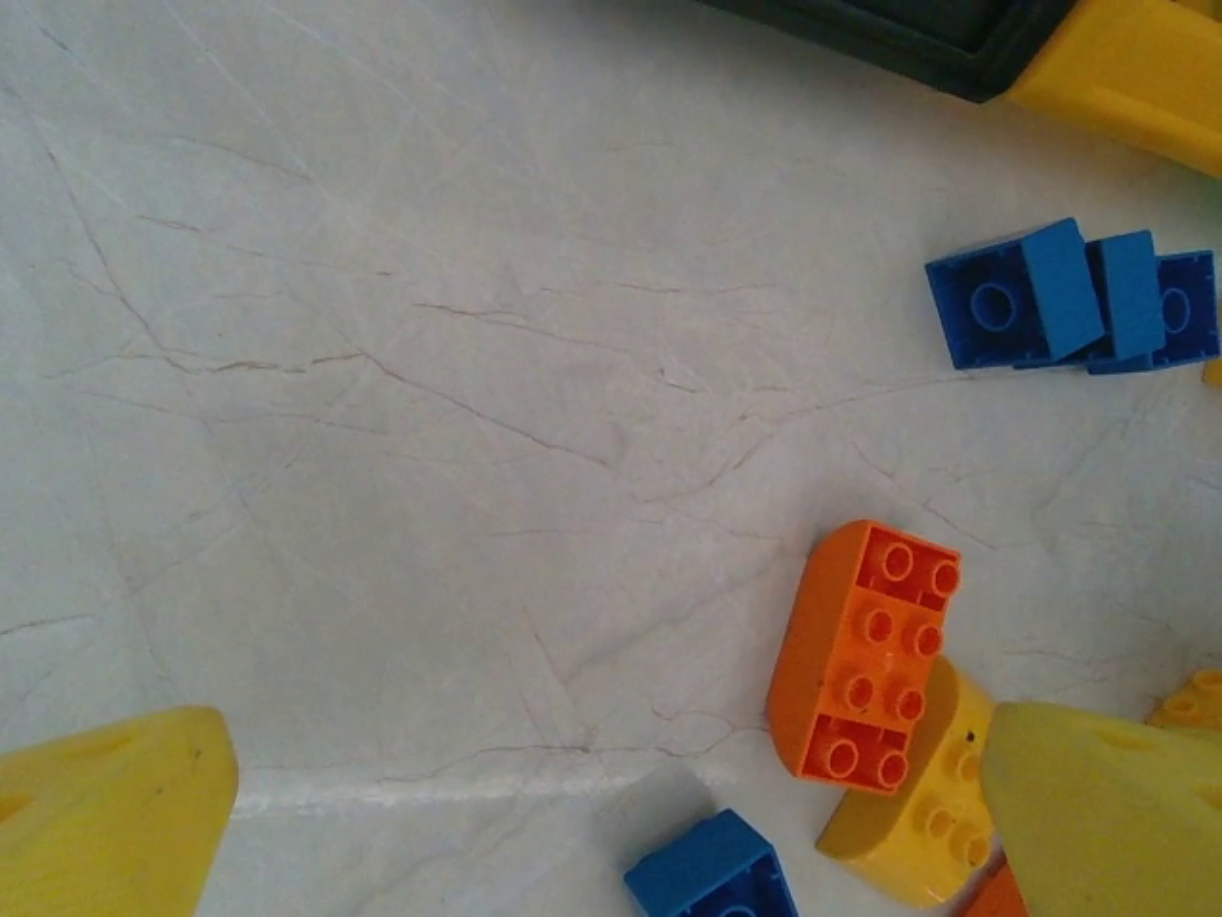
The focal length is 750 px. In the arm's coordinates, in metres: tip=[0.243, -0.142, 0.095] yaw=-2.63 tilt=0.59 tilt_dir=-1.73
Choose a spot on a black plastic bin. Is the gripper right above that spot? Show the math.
Black plastic bin: at (965, 48)
Where the gripper would land: (466, 621)
Gap right in the picture ≈ 0.105 m
Gap up in the picture ≈ 0.127 m
Picture right, in the arm's axes = (cos(yaw), sin(yaw)) = (cos(-2.63), sin(-2.63)) = (-0.872, -0.490)
Picture up, in the arm's axes = (-sin(yaw), cos(yaw)) = (0.490, -0.872)
Move = gap right * picture right + gap up * picture up = 0.105 * (-0.872, -0.490) + 0.127 * (0.490, -0.872) = (-0.029, -0.162) m
Goal = tip + move = (0.243, -0.142) + (-0.029, -0.162) = (0.214, -0.304) m
Distance to move = sqrt((-0.029)^2 + (-0.162)^2) = 0.165 m
Lined up (within 0.02 m)? 0.165 >= 0.02, so no
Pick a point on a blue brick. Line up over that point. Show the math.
Blue brick: at (718, 868)
Where the gripper would land: (466, 621)
Gap right in the picture ≈ 0.052 m
Gap up in the picture ≈ -0.056 m
Picture right, in the arm's axes = (cos(yaw), sin(yaw)) = (cos(-2.63), sin(-2.63)) = (-0.872, -0.490)
Picture up, in the arm's axes = (-sin(yaw), cos(yaw)) = (0.490, -0.872)
Move = gap right * picture right + gap up * picture up = 0.052 * (-0.872, -0.490) + (-0.056) * (0.490, -0.872) = (-0.073, 0.023) m
Goal = tip + move = (0.243, -0.142) + (-0.073, 0.023) = (0.170, -0.119) m
Distance to move = sqrt((-0.073)^2 + 0.023^2) = 0.077 m
Already lined up (within 0.02 m)? 0.077 >= 0.02, so no
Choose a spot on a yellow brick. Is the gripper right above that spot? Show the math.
Yellow brick: at (919, 841)
Where the gripper would land: (466, 621)
Gap right in the picture ≈ 0.112 m
Gap up in the picture ≈ -0.063 m
Picture right, in the arm's axes = (cos(yaw), sin(yaw)) = (cos(-2.63), sin(-2.63)) = (-0.872, -0.490)
Picture up, in the arm's axes = (-sin(yaw), cos(yaw)) = (0.490, -0.872)
Move = gap right * picture right + gap up * picture up = 0.112 * (-0.872, -0.490) + (-0.063) * (0.490, -0.872) = (-0.129, 0.000) m
Goal = tip + move = (0.243, -0.142) + (-0.129, 0.000) = (0.114, -0.142) m
Distance to move = sqrt((-0.129)^2 + 0.000^2) = 0.129 m
Lined up (within 0.02 m)? 0.129 >= 0.02, so no
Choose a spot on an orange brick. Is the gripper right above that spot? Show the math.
Orange brick: at (863, 639)
Where the gripper would land: (466, 621)
Gap right in the picture ≈ 0.089 m
Gap up in the picture ≈ -0.007 m
Picture right, in the arm's axes = (cos(yaw), sin(yaw)) = (cos(-2.63), sin(-2.63)) = (-0.872, -0.490)
Picture up, in the arm's axes = (-sin(yaw), cos(yaw)) = (0.490, -0.872)
Move = gap right * picture right + gap up * picture up = 0.089 * (-0.872, -0.490) + (-0.007) * (0.490, -0.872) = (-0.081, -0.038) m
Goal = tip + move = (0.243, -0.142) + (-0.081, -0.038) = (0.162, -0.180) m
Distance to move = sqrt((-0.081)^2 + (-0.038)^2) = 0.089 m
Lined up (within 0.02 m)? 0.089 >= 0.02, so no
